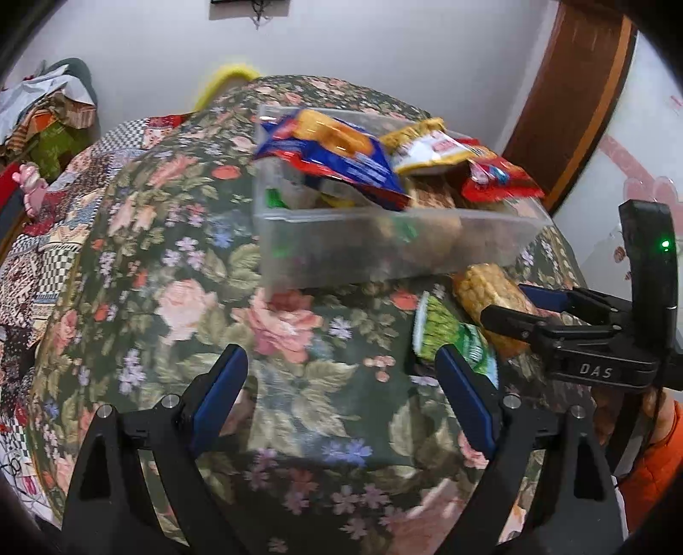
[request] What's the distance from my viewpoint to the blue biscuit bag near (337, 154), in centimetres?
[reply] 12 cm
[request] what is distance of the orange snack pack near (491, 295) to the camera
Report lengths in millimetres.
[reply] 166 mm
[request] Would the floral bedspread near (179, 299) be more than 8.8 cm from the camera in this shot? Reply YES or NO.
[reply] YES
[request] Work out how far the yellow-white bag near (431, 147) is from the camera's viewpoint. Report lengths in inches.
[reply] 7 in
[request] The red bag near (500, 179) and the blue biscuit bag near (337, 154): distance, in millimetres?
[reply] 137 mm
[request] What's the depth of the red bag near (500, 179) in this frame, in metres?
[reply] 0.17 m
